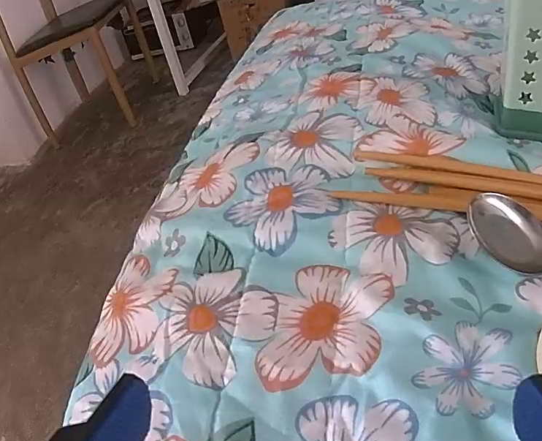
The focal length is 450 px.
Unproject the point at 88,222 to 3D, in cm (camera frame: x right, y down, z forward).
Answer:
(-49.2, -0.1, 113.6)

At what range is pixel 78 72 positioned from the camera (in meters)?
1.673

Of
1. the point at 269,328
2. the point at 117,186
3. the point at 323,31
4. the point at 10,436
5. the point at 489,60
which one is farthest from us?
the point at 117,186

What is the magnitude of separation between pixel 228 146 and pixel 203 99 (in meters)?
1.255

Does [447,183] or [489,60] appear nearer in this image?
[447,183]

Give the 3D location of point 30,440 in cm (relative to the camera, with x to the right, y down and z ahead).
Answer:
(-48.5, 40.8, 70.8)

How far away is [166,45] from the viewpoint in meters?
1.440

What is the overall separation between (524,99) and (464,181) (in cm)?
9.0

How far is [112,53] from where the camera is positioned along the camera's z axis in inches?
72.79

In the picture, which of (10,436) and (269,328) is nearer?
(269,328)

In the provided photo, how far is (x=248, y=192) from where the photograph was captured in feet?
0.891

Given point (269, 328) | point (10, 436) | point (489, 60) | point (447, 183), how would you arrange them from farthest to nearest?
point (10, 436) → point (489, 60) → point (447, 183) → point (269, 328)

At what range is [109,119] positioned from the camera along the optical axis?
1.550 meters

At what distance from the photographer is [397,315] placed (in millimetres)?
196

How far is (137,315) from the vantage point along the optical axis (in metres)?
0.234

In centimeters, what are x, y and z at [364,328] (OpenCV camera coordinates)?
(4.2, 4.9, 19.6)

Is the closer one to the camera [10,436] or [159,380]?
[159,380]

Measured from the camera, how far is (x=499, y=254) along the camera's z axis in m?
0.195

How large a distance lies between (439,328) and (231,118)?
0.248 metres

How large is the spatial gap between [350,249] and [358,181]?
54mm

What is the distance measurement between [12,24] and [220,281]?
63.76 inches

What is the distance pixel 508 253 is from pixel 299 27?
386 mm

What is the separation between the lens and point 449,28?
391 millimetres
